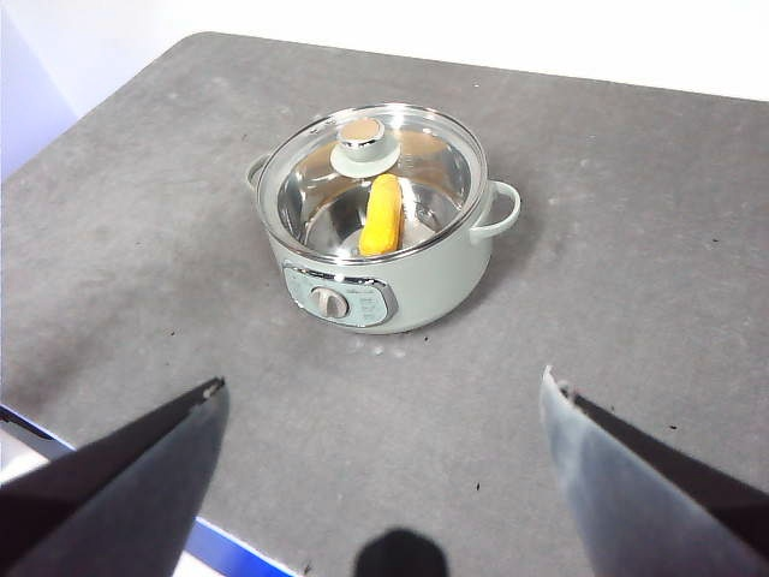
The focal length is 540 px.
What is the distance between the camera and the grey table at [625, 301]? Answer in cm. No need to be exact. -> 58 centimetres
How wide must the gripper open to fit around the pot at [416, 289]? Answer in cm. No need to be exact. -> 23 centimetres
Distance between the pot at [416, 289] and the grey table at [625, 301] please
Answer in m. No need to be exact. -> 0.23 metres
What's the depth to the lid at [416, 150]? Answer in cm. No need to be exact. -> 60 centimetres
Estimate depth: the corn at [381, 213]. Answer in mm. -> 599 millimetres
